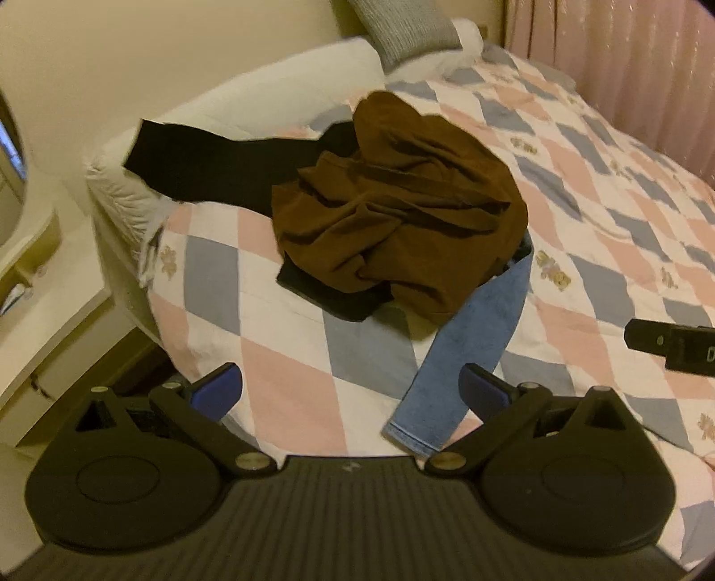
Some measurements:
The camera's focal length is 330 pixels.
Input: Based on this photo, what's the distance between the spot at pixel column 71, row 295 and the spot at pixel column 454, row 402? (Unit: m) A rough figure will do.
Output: About 0.72 m.
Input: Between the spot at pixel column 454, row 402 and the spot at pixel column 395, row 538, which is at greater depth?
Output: The spot at pixel column 454, row 402.
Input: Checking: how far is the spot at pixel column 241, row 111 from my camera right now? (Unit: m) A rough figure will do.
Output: About 0.66 m.
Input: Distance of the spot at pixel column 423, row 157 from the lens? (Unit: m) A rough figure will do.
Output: About 0.39 m.
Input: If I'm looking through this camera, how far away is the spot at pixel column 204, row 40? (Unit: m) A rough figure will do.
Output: About 0.60 m.
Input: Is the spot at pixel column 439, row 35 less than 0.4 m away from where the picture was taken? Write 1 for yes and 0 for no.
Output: 0
